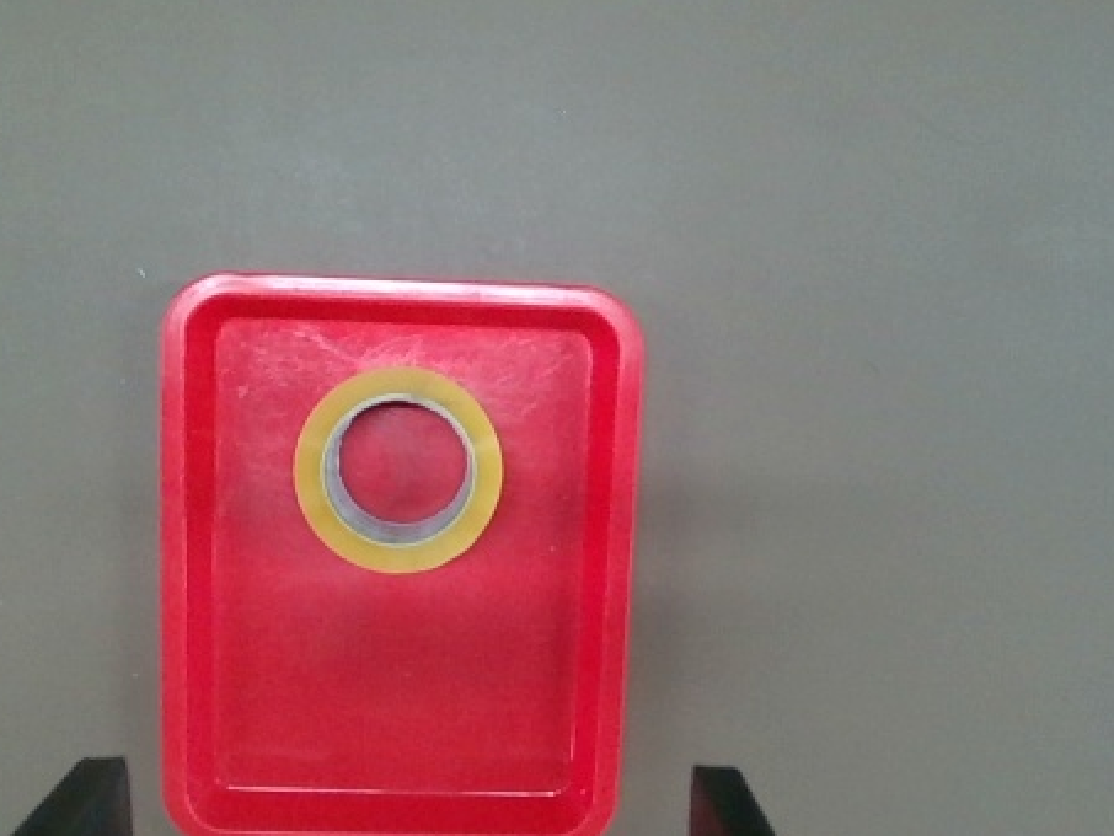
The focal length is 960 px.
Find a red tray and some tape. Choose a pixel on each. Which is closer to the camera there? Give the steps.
Red tray: at (345, 647), depth: about 57.2 cm
Tape: at (384, 547), depth: about 51.4 cm
Depths: 51.4 < 57.2
Closer: tape
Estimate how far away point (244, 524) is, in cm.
56.1
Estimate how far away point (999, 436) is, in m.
0.573
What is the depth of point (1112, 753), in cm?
59.9
